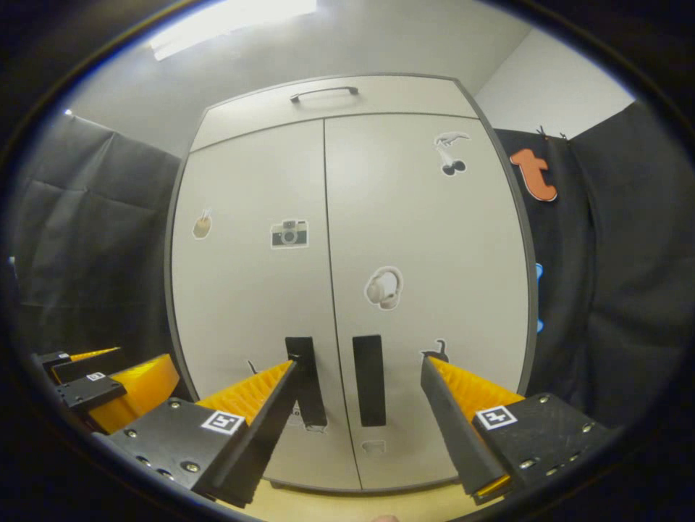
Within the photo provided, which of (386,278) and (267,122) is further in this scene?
(267,122)

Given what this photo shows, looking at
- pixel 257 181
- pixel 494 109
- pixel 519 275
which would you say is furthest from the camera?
pixel 494 109

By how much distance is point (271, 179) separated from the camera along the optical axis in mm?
293

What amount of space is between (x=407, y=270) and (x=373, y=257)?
0.04 metres

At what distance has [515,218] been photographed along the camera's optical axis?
0.25 m

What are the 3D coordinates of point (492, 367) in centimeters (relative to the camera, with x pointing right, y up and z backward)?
(18.2, -15.1, -22.4)

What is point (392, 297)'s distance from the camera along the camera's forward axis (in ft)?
0.83

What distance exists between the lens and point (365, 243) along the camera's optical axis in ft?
0.87

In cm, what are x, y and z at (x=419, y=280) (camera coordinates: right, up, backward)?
(8.1, -2.4, -25.2)

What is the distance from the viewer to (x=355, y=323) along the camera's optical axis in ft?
0.83

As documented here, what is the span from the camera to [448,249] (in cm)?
25.3

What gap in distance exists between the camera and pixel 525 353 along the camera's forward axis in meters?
0.22

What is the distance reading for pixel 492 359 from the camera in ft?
0.74

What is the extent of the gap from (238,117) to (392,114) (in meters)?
0.28

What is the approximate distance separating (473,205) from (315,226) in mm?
201

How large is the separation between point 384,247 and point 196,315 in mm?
280

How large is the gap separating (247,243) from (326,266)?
4.36 inches

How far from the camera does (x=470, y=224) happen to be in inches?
10.03

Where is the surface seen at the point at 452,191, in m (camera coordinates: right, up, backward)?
(0.133, 0.102, -0.264)

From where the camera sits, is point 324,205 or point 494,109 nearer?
point 324,205

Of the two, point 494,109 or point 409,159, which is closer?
point 409,159

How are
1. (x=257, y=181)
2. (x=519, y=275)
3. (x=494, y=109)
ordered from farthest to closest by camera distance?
(x=494, y=109), (x=257, y=181), (x=519, y=275)

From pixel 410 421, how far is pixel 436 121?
49.6 centimetres
